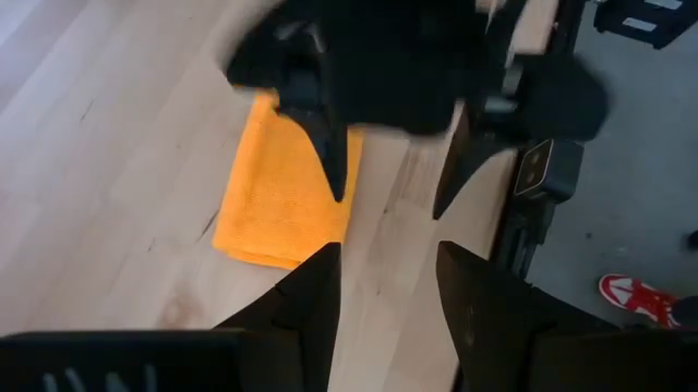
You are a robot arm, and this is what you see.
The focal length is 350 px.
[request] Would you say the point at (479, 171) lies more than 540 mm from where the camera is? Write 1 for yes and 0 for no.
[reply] 0
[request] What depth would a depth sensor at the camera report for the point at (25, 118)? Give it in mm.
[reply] 336 mm.
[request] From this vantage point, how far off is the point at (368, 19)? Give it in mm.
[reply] 114 mm.
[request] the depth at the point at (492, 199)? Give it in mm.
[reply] 317 mm.
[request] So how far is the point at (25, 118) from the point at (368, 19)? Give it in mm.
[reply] 389 mm.
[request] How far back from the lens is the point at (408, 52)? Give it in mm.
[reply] 118 mm.
